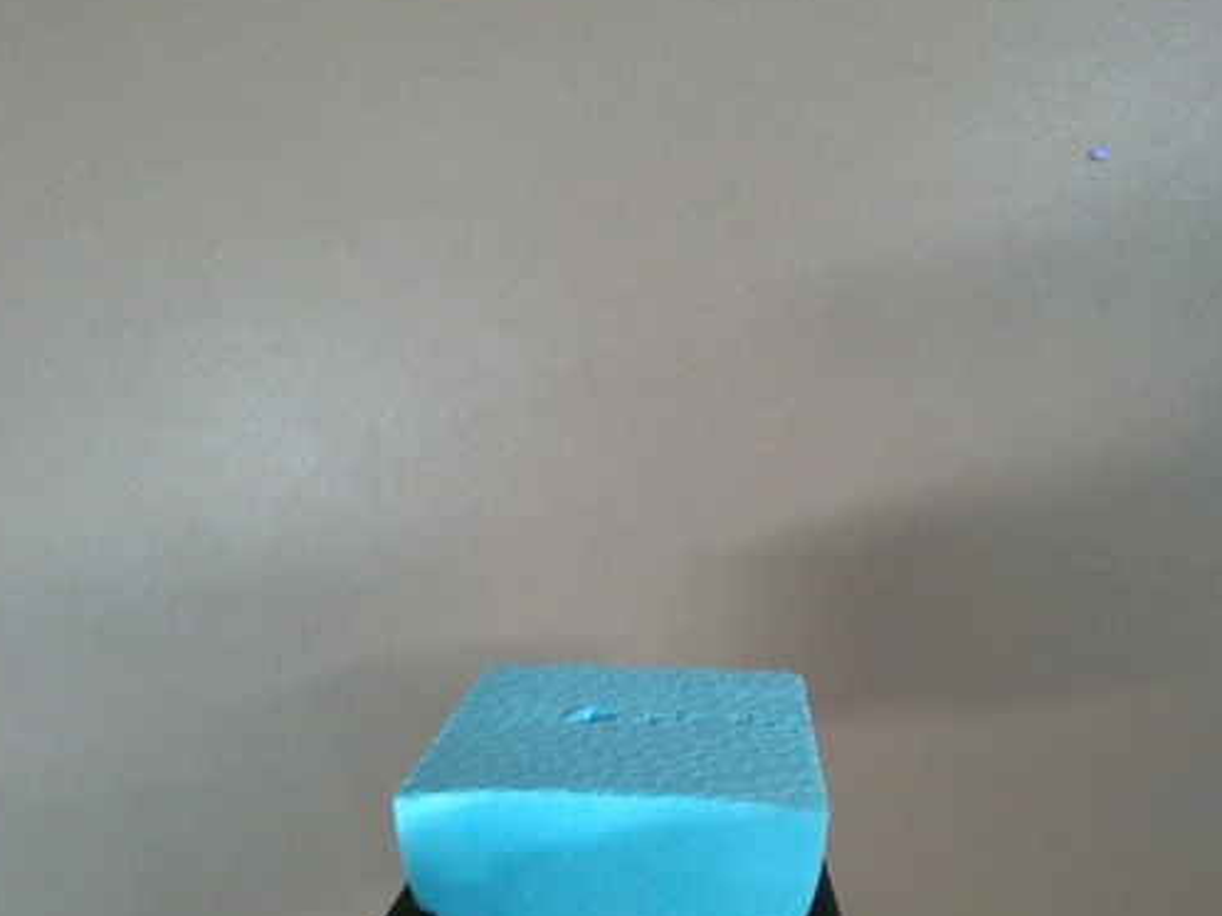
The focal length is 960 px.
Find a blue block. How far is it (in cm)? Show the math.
Location: (613, 828)
Edges: (428, 907), (808, 907)
Apparent span = 808 − 428 = 380 px
True span ≈ 5.3 cm
Distance = focal length × true span ÷ apparent span = 960 × 5.3 ÷ 380 = 13.4 cm
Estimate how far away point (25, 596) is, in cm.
30.9
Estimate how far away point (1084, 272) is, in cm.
27.6
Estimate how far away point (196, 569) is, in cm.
30.5
